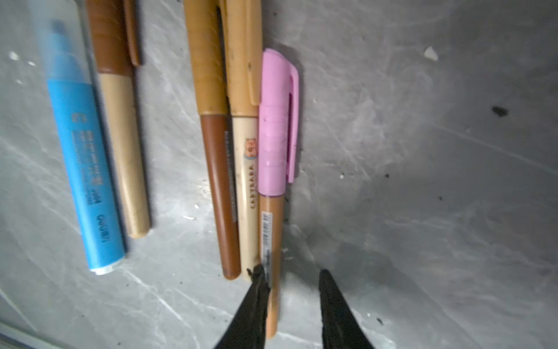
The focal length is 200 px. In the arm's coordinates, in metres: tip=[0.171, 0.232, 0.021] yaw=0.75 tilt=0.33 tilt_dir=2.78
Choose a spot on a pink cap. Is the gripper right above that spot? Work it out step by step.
Pink cap: at (275, 120)
Going straight down, the gripper lands at: (292, 263)
Gap right in the image ≈ -0.007 m
Gap up in the image ≈ 0.071 m
Image right, in the arm's axes = (cos(yaw), sin(yaw)) = (cos(0.75), sin(0.75)) = (0.732, 0.682)
Image up, in the arm's axes = (-sin(yaw), cos(yaw)) = (-0.682, 0.732)
Move = gap right × image right + gap up × image up = -0.007 × (0.732, 0.682) + 0.071 × (-0.682, 0.732) = (-0.054, 0.047) m
New position = tip + move = (0.171, 0.232) + (-0.054, 0.047) = (0.117, 0.279) m
Length of the move = √((-0.054)² + 0.047²) = 0.072 m
Lined up (within 0.02 m)? 0.072 ≥ 0.02, so no
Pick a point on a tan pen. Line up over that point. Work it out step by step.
Tan pen: at (272, 226)
Going straight down, the gripper lands at: (292, 263)
Gap right in the image ≈ -0.009 m
Gap up in the image ≈ 0.023 m
Image right, in the arm's axes = (cos(yaw), sin(yaw)) = (cos(0.75), sin(0.75)) = (0.732, 0.682)
Image up, in the arm's axes = (-sin(yaw), cos(yaw)) = (-0.682, 0.732)
Move = gap right × image right + gap up × image up = -0.009 × (0.732, 0.682) + 0.023 × (-0.682, 0.732) = (-0.022, 0.011) m
New position = tip + move = (0.171, 0.232) + (-0.022, 0.011) = (0.149, 0.243) m
Length of the move = √((-0.022)² + 0.011²) = 0.025 m
Lined up already (within 0.02 m)? 0.025 ≥ 0.02, so no
